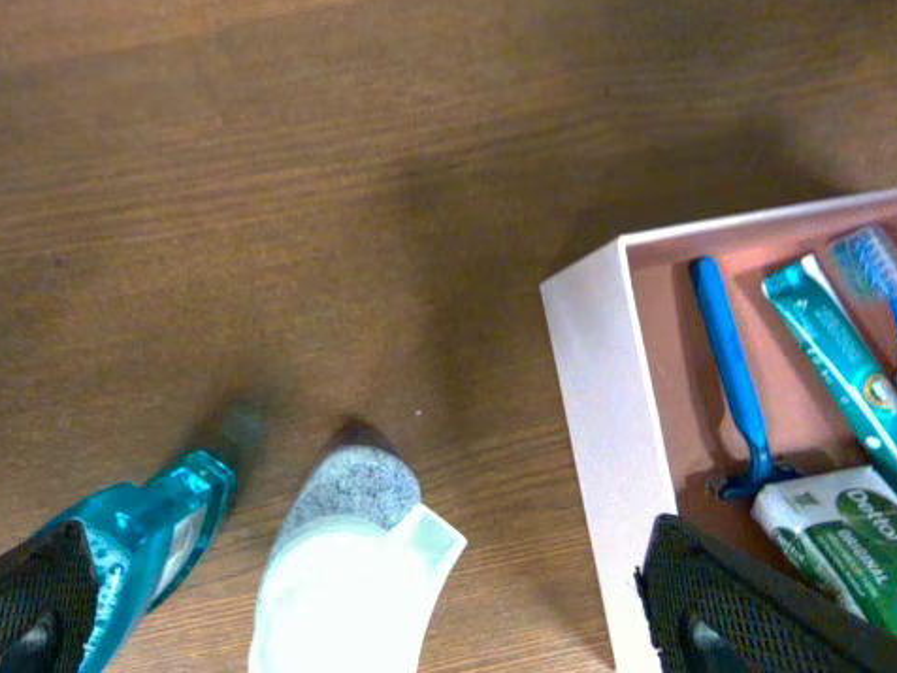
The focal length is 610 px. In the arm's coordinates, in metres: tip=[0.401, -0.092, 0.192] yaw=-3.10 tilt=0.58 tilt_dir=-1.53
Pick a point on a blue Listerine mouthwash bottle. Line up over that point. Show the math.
Blue Listerine mouthwash bottle: pixel (153, 523)
Where the gripper would land: (372, 479)
Gap right in the image ≈ -0.067 m
Gap up in the image ≈ -0.012 m
Image right, in the arm's axes = (cos(yaw), sin(yaw)) = (cos(-3.10), sin(-3.10)) = (-0.999, -0.042)
Image up, in the arm's axes = (-sin(yaw), cos(yaw)) = (0.042, -0.999)
Move = gap right · image right + gap up · image up = -0.067 · (-0.999, -0.042) + (-0.012) · (0.042, -0.999) = (0.066, 0.015) m
New position = tip + move = (0.401, -0.092) + (0.066, 0.015) = (0.467, -0.077) m
Length of the move = √(0.066² + 0.015²) = 0.068 m
Lined up to begin with (within 0.02 m)? 0.068 ≥ 0.02, so no
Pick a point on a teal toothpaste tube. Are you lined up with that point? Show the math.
Teal toothpaste tube: pixel (798, 289)
Where the gripper would land: (372, 479)
Gap right in the image ≈ 0.206 m
Gap up in the image ≈ 0.084 m
Image right, in the arm's axes = (cos(yaw), sin(yaw)) = (cos(-3.10), sin(-3.10)) = (-0.999, -0.042)
Image up, in the arm's axes = (-sin(yaw), cos(yaw)) = (0.042, -0.999)
Move = gap right · image right + gap up · image up = 0.206 · (-0.999, -0.042) + 0.084 · (0.042, -0.999) = (-0.202, -0.093) m
New position = tip + move = (0.401, -0.092) + (-0.202, -0.093) = (0.199, -0.185) m
Length of the move = √((-0.202)² + (-0.093)²) = 0.222 m
Lined up (within 0.02 m)? 0.222 ≥ 0.02, so no
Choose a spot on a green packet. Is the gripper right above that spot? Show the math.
Green packet: pixel (835, 519)
Where the gripper would land: (372, 479)
Gap right in the image ≈ 0.196 m
Gap up in the image ≈ -0.021 m
Image right, in the arm's axes = (cos(yaw), sin(yaw)) = (cos(-3.10), sin(-3.10)) = (-0.999, -0.042)
Image up, in the arm's axes = (-sin(yaw), cos(yaw)) = (0.042, -0.999)
Move = gap right · image right + gap up · image up = 0.196 · (-0.999, -0.042) + (-0.021) · (0.042, -0.999) = (-0.197, 0.013) m
New position = tip + move = (0.401, -0.092) + (-0.197, 0.013) = (0.204, -0.079) m
Length of the move = √((-0.197)² + 0.013²) = 0.197 m
Lined up (within 0.02 m)? 0.197 ≥ 0.02, so no
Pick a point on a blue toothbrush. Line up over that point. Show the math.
Blue toothbrush: pixel (743, 485)
Where the gripper would land: (372, 479)
Gap right in the image ≈ 0.176 m
Gap up in the image ≈ -0.010 m
Image right, in the arm's axes = (cos(yaw), sin(yaw)) = (cos(-3.10), sin(-3.10)) = (-0.999, -0.042)
Image up, in the arm's axes = (-sin(yaw), cos(yaw)) = (0.042, -0.999)
Move = gap right · image right + gap up · image up = 0.176 · (-0.999, -0.042) + (-0.010) · (0.042, -0.999) = (-0.176, 0.003) m
New position = tip + move = (0.401, -0.092) + (-0.176, 0.003) = (0.225, -0.089) m
Length of the move = √((-0.176)² + 0.003²) = 0.176 m
Lined up to begin with (within 0.02 m)? 0.176 ≥ 0.02, so no
